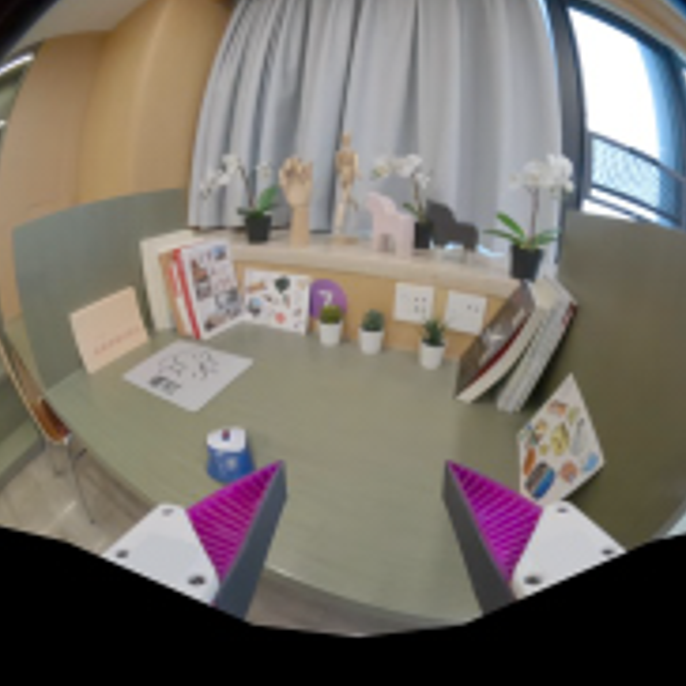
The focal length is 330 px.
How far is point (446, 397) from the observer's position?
62.0cm

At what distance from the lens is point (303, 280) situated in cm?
82.8

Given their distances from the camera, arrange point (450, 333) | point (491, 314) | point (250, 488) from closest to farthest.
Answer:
1. point (250, 488)
2. point (491, 314)
3. point (450, 333)

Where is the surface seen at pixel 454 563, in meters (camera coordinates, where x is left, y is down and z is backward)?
(-0.126, 0.260, -0.305)

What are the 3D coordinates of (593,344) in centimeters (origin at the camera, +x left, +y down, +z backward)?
(-35.2, 0.4, -36.6)

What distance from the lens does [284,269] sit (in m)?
0.84

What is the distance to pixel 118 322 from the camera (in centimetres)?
70.9

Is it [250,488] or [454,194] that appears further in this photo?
[454,194]

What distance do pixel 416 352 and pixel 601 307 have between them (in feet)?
1.55

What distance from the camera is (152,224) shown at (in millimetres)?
781

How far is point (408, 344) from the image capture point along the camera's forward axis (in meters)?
0.79

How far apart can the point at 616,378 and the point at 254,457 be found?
0.50 m

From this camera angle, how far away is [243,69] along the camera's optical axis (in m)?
0.93

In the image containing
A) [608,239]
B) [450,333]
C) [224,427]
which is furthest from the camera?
[450,333]

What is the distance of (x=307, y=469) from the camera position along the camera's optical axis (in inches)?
17.74

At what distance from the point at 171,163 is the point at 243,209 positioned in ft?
1.90

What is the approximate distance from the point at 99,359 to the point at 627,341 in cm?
100.8

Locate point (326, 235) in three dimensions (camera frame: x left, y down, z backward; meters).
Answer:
(0.057, -0.350, -1.038)

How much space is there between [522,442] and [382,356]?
38.2cm

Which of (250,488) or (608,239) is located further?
(608,239)

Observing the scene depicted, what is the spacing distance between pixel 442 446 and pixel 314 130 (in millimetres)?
1021

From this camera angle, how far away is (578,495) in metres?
0.29
